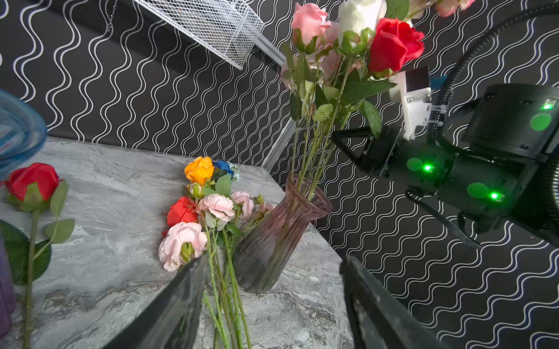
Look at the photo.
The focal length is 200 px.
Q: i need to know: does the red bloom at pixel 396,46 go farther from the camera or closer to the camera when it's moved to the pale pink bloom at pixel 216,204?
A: farther
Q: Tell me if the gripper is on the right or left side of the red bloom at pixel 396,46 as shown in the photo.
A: left
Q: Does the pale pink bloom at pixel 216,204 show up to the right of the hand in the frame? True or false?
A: False
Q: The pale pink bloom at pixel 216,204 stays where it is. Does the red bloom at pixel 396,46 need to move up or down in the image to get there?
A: down
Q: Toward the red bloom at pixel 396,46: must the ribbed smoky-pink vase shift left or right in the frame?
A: right
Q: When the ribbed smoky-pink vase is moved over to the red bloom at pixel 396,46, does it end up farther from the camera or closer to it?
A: closer
